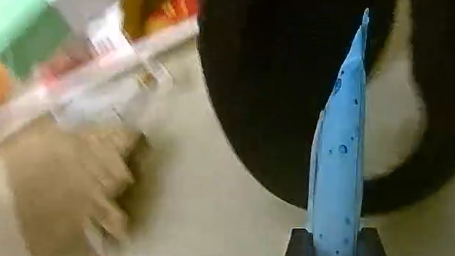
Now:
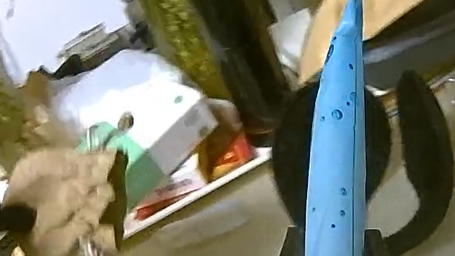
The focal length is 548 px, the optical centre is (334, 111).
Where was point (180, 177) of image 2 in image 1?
[98, 36]
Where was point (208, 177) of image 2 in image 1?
[137, 34]
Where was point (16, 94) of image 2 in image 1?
out of view
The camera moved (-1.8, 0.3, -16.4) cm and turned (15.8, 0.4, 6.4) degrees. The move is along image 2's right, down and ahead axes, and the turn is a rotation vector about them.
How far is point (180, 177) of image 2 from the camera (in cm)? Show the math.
In image 1: (98, 36)
Lens distortion: too large to triangulate
Depth ≈ 53.1 cm
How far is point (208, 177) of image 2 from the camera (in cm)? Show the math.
In image 1: (137, 34)
Lens distortion: too large to triangulate
Depth ≈ 54.1 cm
